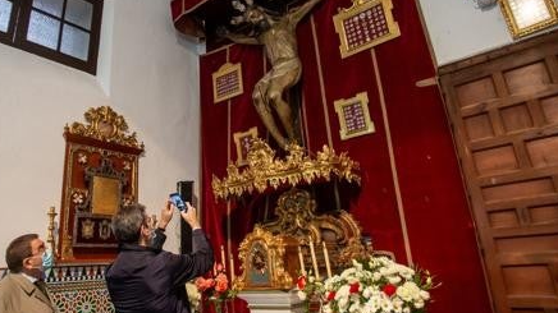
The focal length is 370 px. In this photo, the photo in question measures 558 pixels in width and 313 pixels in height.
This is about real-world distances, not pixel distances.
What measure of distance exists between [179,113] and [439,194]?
324 centimetres

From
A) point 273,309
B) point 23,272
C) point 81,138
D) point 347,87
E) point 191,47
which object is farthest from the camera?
point 191,47

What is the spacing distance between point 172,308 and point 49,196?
2.09 metres

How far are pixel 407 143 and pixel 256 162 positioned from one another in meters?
1.44

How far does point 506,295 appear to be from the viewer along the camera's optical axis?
304cm

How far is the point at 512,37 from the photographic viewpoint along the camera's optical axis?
134 inches

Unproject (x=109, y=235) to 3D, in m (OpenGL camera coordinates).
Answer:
(-1.71, -0.80, -3.55)

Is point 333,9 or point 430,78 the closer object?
point 430,78

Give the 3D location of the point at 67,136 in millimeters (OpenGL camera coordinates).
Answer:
(-2077, 201, -3433)

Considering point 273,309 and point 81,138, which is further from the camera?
point 81,138

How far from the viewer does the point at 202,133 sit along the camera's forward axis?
5.12 metres

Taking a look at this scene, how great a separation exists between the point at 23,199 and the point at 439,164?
12.1 ft

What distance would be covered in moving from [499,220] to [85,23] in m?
4.64

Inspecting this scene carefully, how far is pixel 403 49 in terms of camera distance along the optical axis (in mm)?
3893

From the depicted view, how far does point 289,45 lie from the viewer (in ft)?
14.3

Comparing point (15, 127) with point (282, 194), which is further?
point (282, 194)

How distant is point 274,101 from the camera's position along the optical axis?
4106 millimetres

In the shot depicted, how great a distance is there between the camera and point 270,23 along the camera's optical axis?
4.46 m

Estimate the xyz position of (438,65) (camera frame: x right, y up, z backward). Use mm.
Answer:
(1455, 838, -3685)

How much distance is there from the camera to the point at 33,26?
11.9 feet

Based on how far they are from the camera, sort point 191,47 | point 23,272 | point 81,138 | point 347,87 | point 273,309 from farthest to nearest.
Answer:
1. point 191,47
2. point 347,87
3. point 81,138
4. point 273,309
5. point 23,272

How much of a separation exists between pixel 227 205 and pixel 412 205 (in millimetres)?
2156

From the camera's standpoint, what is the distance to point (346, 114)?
4094 millimetres
